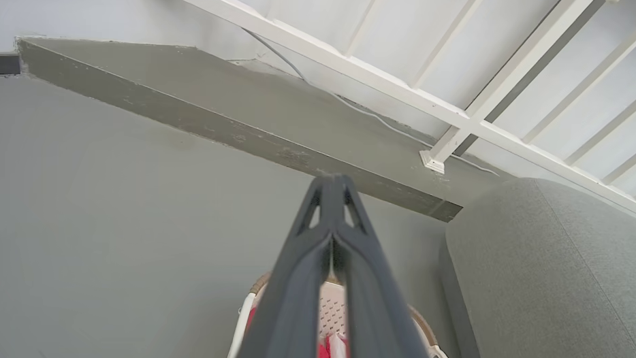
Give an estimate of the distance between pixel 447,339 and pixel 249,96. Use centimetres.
Around 67.9 cm.
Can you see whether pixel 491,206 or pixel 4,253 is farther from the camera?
Pixel 491,206.
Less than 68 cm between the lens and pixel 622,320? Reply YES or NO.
YES.
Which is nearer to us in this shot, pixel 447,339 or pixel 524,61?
Pixel 447,339.
